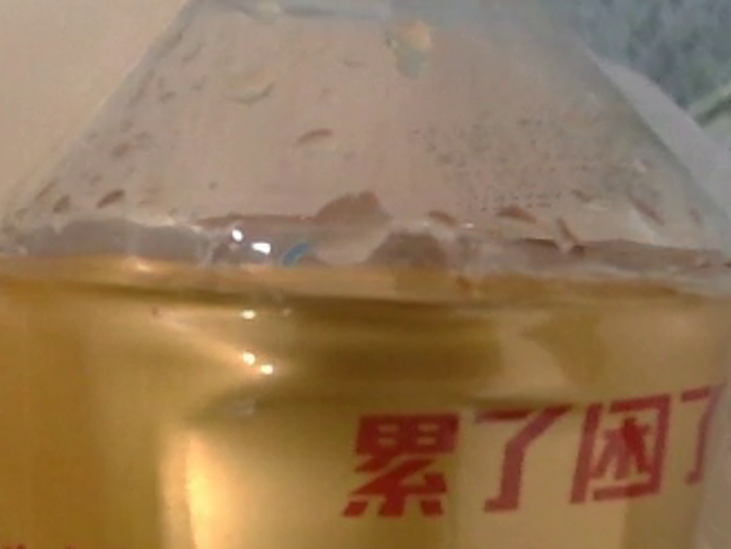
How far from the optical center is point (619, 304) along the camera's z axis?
0.061 m

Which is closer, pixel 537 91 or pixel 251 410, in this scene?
pixel 251 410

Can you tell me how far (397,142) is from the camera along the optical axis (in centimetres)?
6.9

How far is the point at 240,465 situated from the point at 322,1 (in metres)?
0.046

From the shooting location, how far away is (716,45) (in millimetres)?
555

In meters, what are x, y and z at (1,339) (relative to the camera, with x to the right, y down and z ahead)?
(-0.027, 0.005, 0.062)

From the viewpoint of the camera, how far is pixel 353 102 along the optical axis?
72mm

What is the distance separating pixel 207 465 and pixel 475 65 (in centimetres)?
4.3

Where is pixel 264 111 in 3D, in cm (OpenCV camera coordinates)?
(-0.8, -1.3, 7.2)

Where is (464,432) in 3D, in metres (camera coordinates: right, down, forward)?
(0.006, 0.010, 0.056)

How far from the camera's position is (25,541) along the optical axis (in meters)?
0.059

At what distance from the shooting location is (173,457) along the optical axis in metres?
0.055

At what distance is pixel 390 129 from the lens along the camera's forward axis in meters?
0.070

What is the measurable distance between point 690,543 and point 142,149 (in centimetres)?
5.2

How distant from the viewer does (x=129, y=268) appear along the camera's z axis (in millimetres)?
59

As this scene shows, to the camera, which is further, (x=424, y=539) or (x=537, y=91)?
(x=537, y=91)

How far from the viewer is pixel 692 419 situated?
0.063 meters

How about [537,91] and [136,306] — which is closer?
[136,306]

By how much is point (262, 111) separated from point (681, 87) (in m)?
0.554

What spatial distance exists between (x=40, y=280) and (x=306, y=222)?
0.019 m
